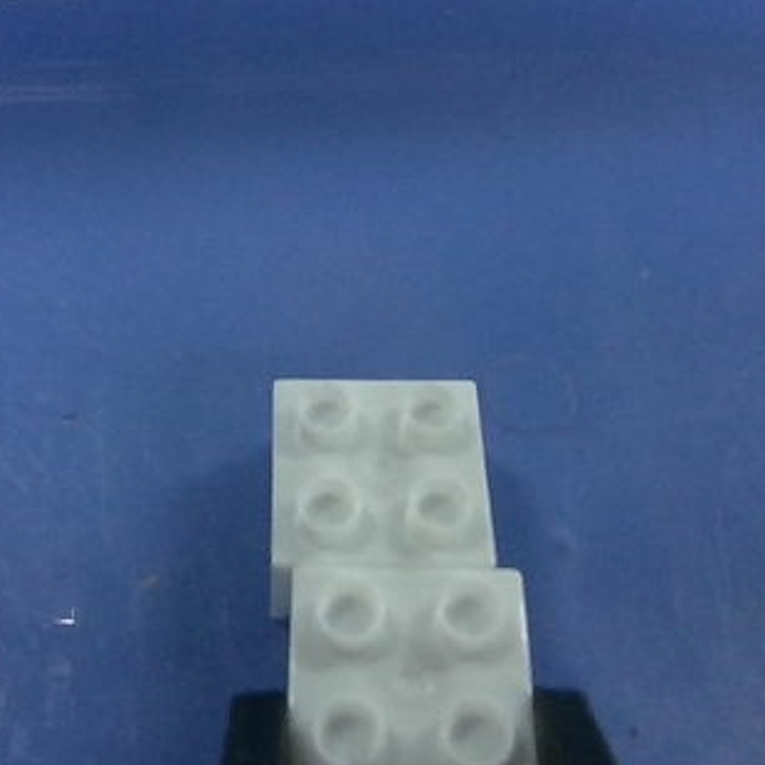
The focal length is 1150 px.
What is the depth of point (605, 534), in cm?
18.8
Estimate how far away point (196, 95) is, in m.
0.24
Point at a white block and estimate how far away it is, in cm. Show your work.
Location: (408, 697)
Opposite edges: (289, 703), (529, 703)
Apparent span = 529 - 289 = 240 px
Real span ≈ 3.1 cm
Distance from the camera = focal length × real span / apparent span = 1150 × 3.1 / 240 = 14.9 cm
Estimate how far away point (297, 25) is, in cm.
25.9
